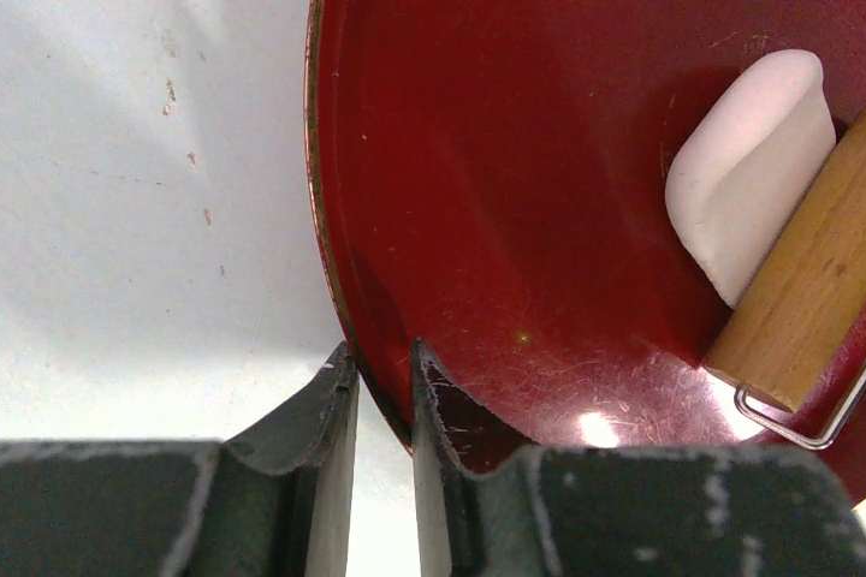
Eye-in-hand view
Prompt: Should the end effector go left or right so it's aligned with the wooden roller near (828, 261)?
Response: Going by the photo, right.

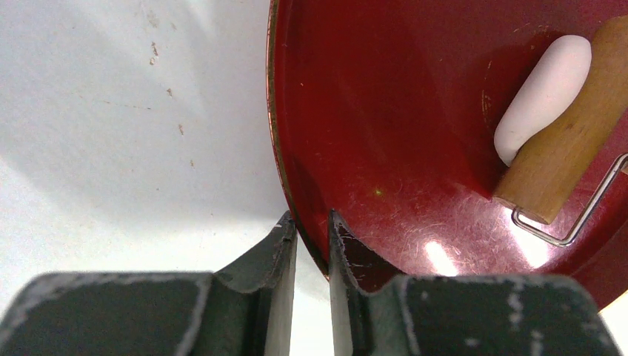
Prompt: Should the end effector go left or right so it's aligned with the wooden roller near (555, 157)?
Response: Going by the photo, right.

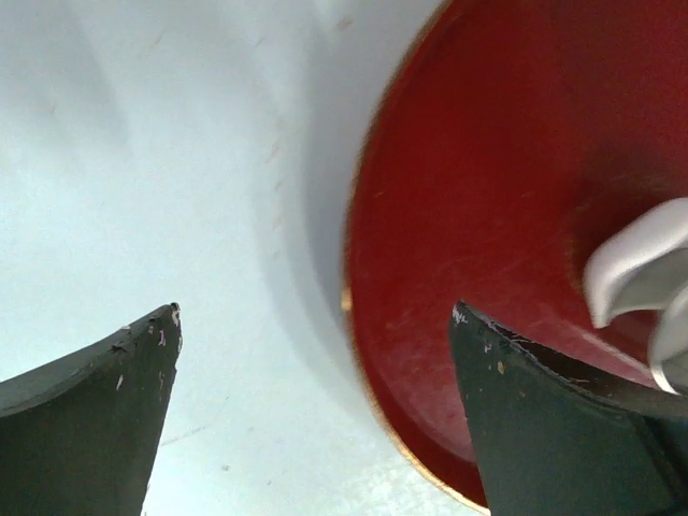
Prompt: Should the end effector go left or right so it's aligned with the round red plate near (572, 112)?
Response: Going by the photo, right.

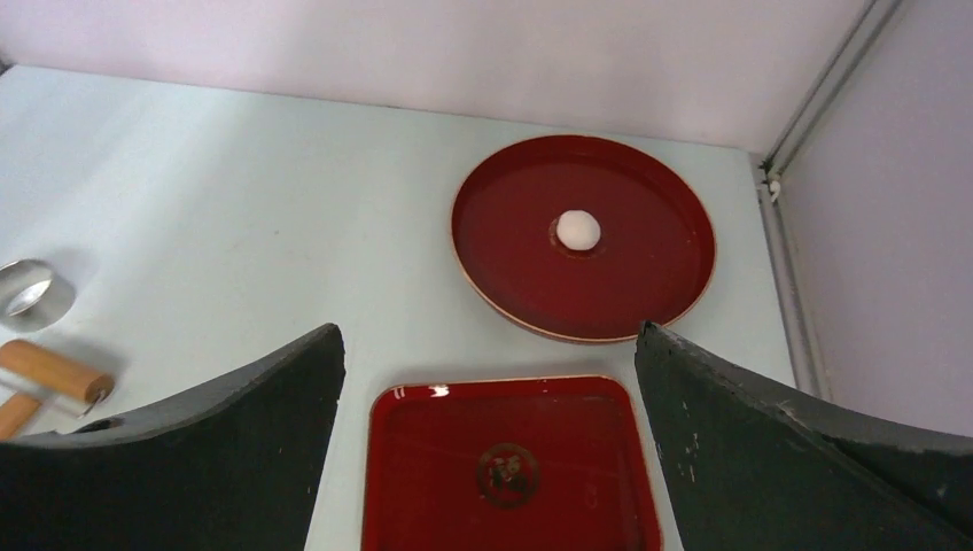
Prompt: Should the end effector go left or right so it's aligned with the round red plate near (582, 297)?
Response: Going by the photo, right.

